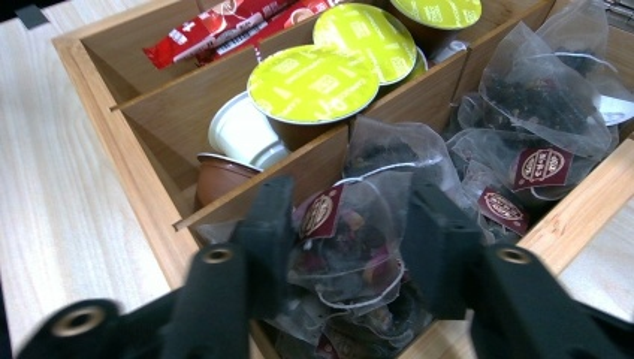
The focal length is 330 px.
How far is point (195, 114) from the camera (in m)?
0.158
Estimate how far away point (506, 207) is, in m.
0.134
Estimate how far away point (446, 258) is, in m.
0.070
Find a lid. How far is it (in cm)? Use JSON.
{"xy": [313, 83], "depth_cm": 12.6}
